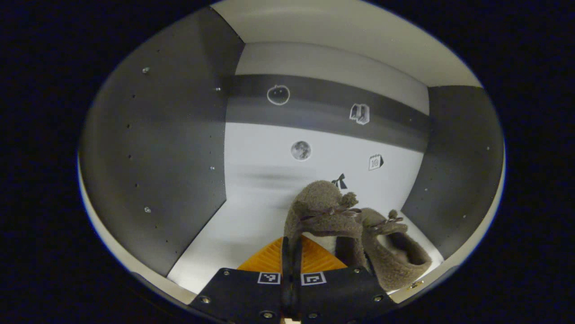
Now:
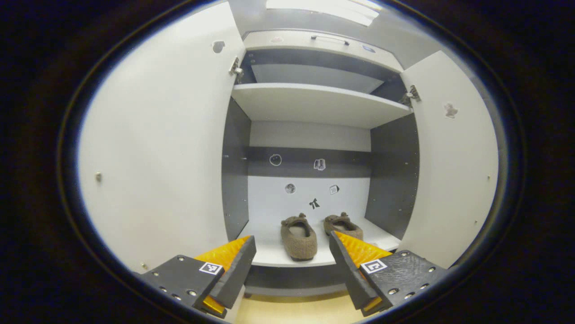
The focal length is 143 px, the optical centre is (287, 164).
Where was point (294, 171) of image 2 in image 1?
[312, 118]
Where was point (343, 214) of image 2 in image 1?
[393, 215]
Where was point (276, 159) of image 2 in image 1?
[279, 94]
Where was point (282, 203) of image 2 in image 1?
[284, 175]
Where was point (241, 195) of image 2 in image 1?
[201, 157]
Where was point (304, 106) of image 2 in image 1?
[342, 9]
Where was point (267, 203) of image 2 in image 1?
[258, 174]
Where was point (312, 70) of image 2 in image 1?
out of view
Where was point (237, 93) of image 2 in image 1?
out of view
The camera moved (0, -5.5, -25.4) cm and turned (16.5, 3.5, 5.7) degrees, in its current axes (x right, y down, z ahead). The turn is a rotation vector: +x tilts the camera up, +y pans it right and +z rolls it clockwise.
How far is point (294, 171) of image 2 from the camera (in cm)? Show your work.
Match in image 1: (312, 118)
Lens distortion: too large to triangulate
Depth by eye ≈ 53.8 cm
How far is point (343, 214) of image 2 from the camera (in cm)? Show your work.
Match in image 1: (393, 215)
Lens distortion: too large to triangulate
Depth by eye ≈ 41.3 cm
